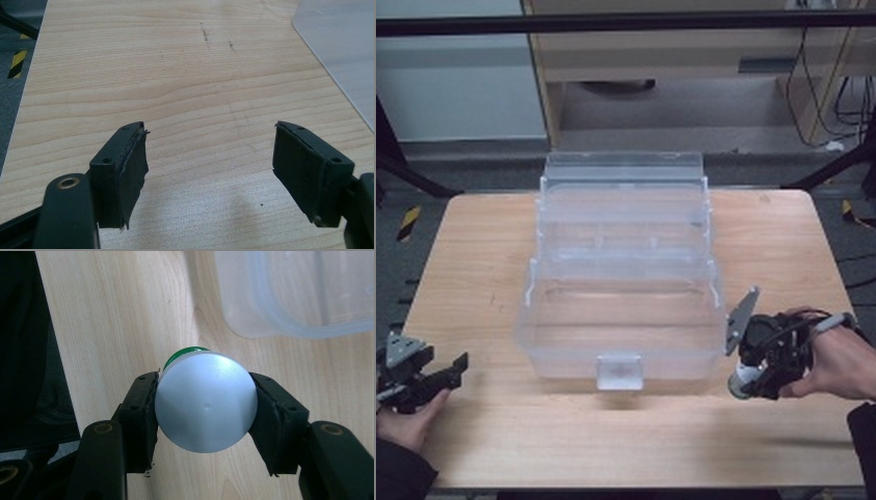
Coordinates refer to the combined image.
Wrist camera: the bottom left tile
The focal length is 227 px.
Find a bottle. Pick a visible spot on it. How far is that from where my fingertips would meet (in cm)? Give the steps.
Where the fingertips would meet: at (200, 388), depth ~ 11.2 cm
Bottle: at (207, 402), depth ~ 8.5 cm
Ahead = object depth - fingertip depth = 8.5 - 11.2 = -2.7 cm
Right of the fingertips ~ 0.1 cm
Down from the fingertips ~ 0.4 cm
Total distance = sqrt(ahead**2 + right**2 + down**2) = sqrt((-2.7)**2 + 0.1**2 + 0.4**2) = 2.7 cm
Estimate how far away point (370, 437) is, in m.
0.235
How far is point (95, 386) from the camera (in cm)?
21.5
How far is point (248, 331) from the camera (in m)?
0.217
